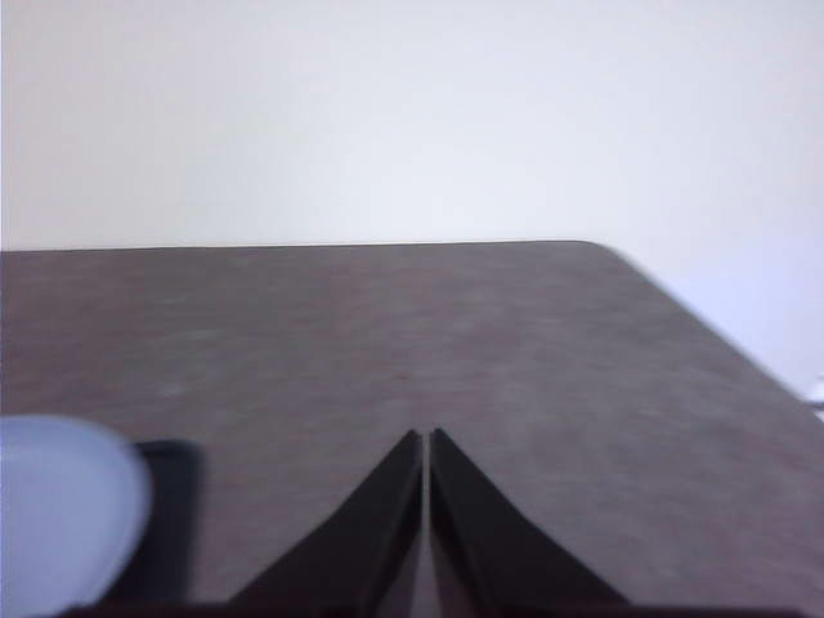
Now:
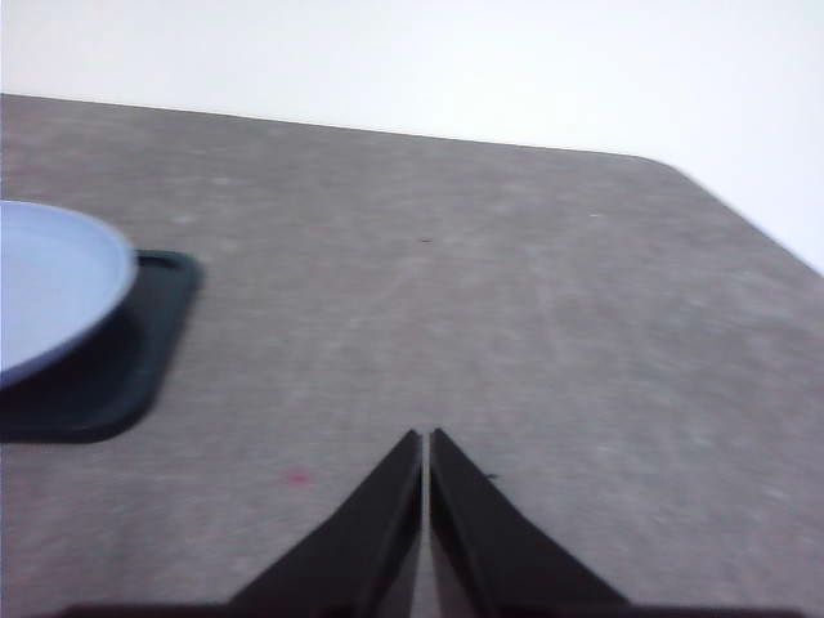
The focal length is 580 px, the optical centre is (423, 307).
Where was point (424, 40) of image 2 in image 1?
[373, 163]
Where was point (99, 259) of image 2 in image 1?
[108, 472]
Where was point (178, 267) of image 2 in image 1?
[178, 456]
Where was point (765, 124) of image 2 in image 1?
[686, 201]
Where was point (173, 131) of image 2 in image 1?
[142, 278]
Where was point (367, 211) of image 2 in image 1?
[342, 350]
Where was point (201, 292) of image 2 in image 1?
[204, 481]
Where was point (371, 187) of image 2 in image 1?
[341, 318]
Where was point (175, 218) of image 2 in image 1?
[163, 390]
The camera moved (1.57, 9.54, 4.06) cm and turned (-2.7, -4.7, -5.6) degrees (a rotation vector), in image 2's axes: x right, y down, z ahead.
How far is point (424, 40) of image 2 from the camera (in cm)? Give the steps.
Match in image 1: (373, 163)
Lens distortion: small
Without the rotation = (373, 163) rotated by (2.7, 4.7, 5.6) degrees = (436, 132)
Disparity in y = 132 - 40 = 92 px
Pixels from centre = 132 - 307 = -175 px
Depth = (focal length · move down - pixels from centre · move ahead) / disparity = (580 · 9.54 - (-175) · 4.06) / 92 = (5533.2 - (-710.5)) / 92 = 6243.7 / 92 = 67.9 cm
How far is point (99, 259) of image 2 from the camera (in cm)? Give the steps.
Match in image 1: (108, 472)
Lens distortion: small
Without the rotation = (108, 472) rotated by (2.7, 4.7, 5.6) degrees = (158, 409)
Disparity in y = 409 - 259 = 150 px
Pixels from centre = 409 - 307 = 102 px
Depth = (focal length · move down - pixels from centre · move ahead) / disparity = (580 · 9.54 - 102 · 4.06) / 150 = (5533.2 - 414.12) / 150 = 5119.08 / 150 = 34.1 cm
